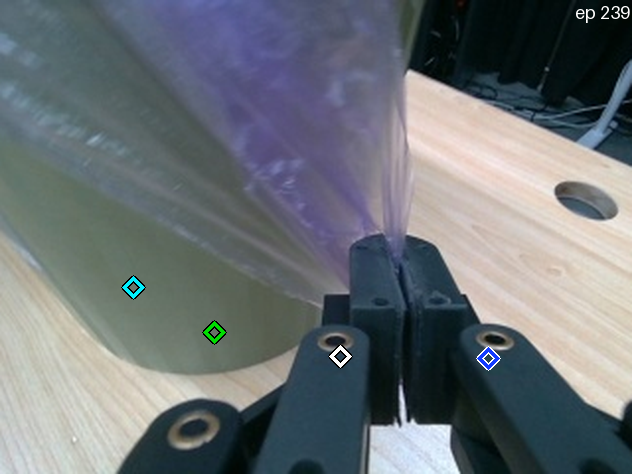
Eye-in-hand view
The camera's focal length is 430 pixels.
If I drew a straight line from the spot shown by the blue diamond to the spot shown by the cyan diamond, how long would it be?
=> 13.3 cm
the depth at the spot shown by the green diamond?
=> 18.6 cm
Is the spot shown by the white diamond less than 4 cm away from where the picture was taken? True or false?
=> false
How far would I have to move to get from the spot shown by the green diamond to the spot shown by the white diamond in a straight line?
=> 13.3 cm
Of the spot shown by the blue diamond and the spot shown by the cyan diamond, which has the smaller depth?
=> the spot shown by the blue diamond
